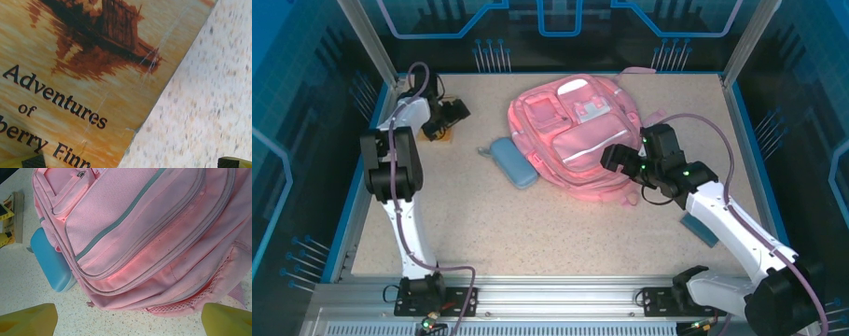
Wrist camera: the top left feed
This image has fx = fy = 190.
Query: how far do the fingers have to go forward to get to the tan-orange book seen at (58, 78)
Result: 1.3 cm
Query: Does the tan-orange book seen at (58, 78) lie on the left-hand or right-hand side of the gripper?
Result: left
